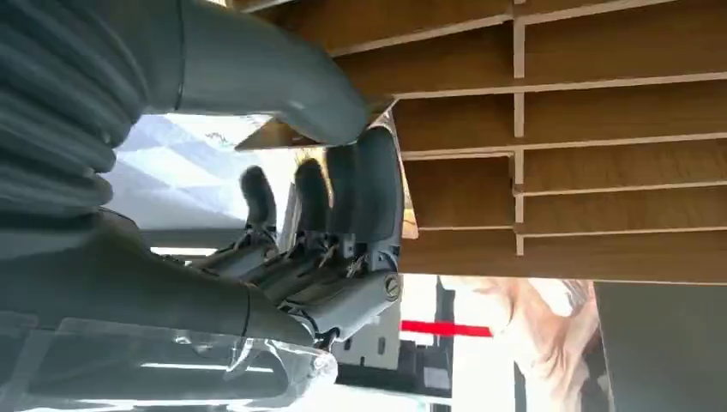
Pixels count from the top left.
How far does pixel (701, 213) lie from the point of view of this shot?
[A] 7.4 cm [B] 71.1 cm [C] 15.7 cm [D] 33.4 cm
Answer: C
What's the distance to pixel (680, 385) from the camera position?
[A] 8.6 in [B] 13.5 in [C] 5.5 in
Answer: A
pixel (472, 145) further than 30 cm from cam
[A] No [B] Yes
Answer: A
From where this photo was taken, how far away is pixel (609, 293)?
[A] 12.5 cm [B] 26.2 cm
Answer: B
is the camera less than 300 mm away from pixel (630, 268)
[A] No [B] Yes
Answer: B
